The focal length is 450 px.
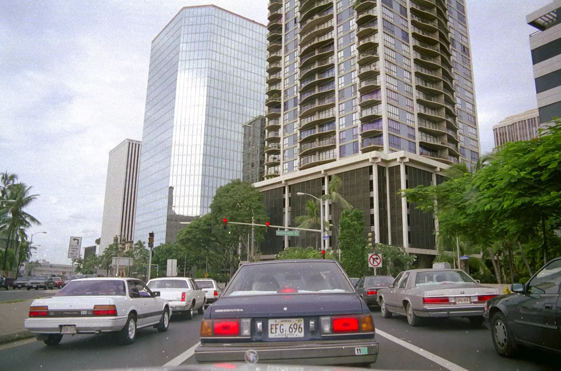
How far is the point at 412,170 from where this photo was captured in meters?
55.5

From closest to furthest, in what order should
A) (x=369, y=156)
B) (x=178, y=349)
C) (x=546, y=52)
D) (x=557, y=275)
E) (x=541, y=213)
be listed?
(x=557, y=275) < (x=178, y=349) < (x=541, y=213) < (x=546, y=52) < (x=369, y=156)

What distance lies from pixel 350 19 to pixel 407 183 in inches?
1090

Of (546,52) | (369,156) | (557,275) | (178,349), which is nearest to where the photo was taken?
(557,275)

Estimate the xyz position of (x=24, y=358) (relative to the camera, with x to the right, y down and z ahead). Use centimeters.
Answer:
(-426, 287, 749)

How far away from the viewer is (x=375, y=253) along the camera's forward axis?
28.8 m

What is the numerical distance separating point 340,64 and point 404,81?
9.88 m

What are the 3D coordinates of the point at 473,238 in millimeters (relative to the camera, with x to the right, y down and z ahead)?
(7703, 2138, 18016)

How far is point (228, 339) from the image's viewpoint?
446 centimetres

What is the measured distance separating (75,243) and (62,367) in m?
22.4

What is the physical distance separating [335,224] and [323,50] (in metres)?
28.7

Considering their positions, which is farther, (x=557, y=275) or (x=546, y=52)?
(x=546, y=52)

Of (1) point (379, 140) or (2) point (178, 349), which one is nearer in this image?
(2) point (178, 349)

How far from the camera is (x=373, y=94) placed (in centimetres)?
5988

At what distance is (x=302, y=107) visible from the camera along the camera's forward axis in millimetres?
72000

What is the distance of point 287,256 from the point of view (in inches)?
1993

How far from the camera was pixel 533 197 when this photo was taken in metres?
11.4

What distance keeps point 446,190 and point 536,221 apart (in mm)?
4818

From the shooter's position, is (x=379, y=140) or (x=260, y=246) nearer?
(x=379, y=140)

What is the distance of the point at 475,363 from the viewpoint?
6.40 meters

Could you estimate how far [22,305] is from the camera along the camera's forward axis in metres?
16.9

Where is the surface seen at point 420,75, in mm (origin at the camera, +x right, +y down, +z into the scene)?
(20214, -15902, 65188)

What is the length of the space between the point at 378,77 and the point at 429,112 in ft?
34.1
